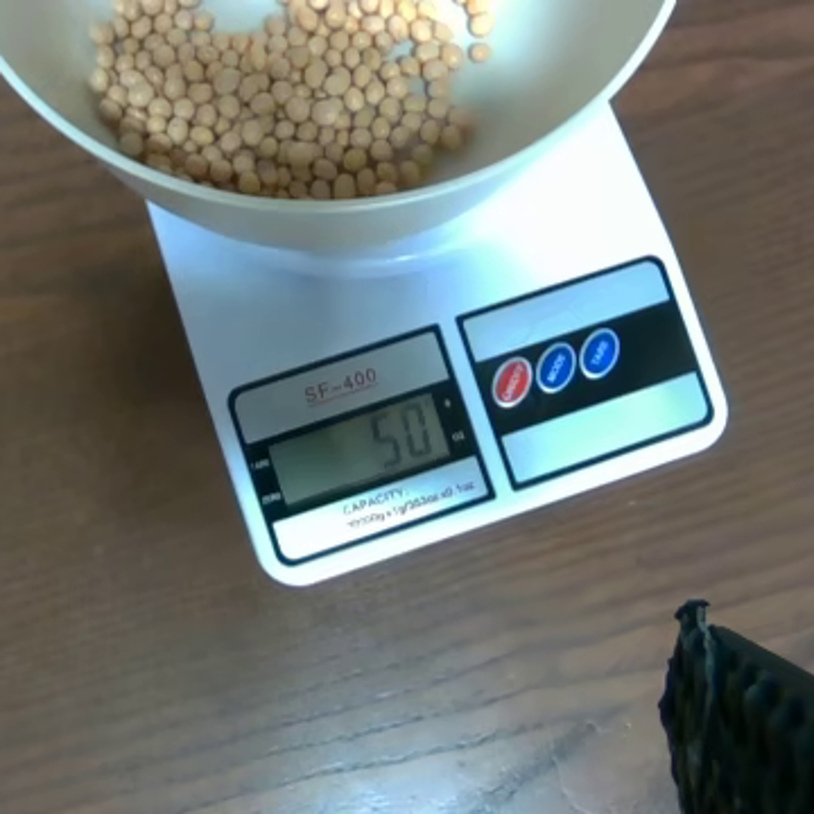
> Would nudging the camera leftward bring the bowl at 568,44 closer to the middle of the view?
no
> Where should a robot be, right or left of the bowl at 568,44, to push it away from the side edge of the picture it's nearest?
right
